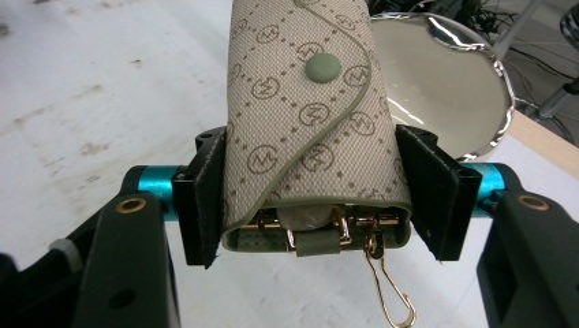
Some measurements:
Tell me the distance from the viewpoint to the bowl. (Unit: cm) No need to be exact. If something is missing from the image, reply "missing".
=> 21
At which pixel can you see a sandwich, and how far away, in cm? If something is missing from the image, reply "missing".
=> missing
Point to the key pouch, then give the depth in cm. If something is missing from the image, reply "missing".
=> x=310, y=130, 9 cm
How far is pixel x=322, y=223 to pixel x=221, y=269, in cm? No need to be exact.
=> 14
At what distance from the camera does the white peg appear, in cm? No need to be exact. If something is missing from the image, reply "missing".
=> missing
Find out if pixel x=18, y=215 is farther than 15 cm from the camera
=> yes
